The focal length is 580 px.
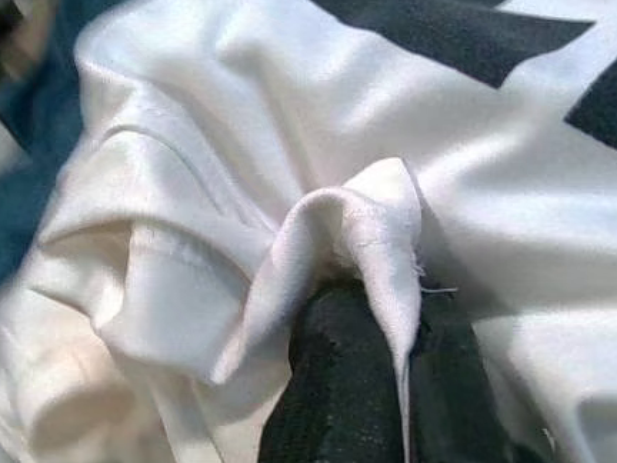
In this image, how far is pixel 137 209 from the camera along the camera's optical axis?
93mm

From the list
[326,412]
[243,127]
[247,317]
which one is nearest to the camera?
[326,412]

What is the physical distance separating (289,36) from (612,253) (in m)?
0.068

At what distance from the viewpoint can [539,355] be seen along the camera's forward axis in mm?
76

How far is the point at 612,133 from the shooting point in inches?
3.23

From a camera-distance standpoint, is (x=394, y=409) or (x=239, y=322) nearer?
(x=394, y=409)

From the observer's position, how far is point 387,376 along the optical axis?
66 mm

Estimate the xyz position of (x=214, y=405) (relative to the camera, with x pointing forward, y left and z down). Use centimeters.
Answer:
(9.1, 1.5, 2.8)

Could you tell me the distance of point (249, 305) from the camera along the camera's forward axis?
84 mm

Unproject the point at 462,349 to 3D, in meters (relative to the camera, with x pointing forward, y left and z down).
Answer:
(0.067, -0.018, 0.014)

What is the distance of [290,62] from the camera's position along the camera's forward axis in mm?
106

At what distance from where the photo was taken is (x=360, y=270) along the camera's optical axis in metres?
0.078

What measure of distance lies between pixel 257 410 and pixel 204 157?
46 millimetres

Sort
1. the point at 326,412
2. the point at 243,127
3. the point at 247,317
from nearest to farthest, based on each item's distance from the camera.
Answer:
the point at 326,412 < the point at 247,317 < the point at 243,127

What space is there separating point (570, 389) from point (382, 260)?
0.095 feet

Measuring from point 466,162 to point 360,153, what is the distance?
0.062 feet

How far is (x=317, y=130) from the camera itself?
103 millimetres

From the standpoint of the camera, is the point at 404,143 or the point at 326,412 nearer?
the point at 326,412

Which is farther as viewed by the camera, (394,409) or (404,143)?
(404,143)

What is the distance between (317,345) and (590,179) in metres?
0.047

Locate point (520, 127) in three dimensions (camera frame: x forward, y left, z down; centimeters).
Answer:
(8.6, -3.2, -1.5)

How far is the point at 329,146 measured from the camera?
102mm

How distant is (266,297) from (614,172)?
53 mm
